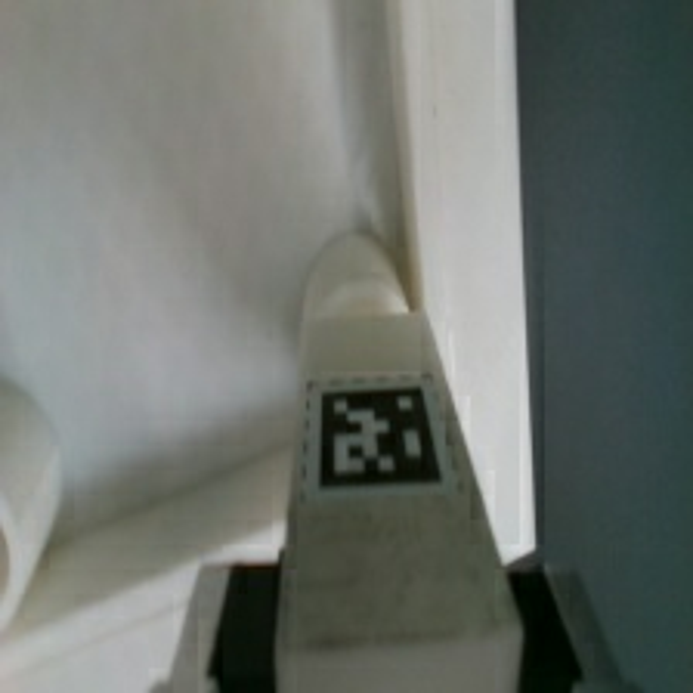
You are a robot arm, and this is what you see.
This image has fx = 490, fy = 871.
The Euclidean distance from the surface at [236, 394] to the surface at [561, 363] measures 112 millimetres.
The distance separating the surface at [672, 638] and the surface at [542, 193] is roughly 128 millimetres.
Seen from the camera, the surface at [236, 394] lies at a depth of 161 millimetres.
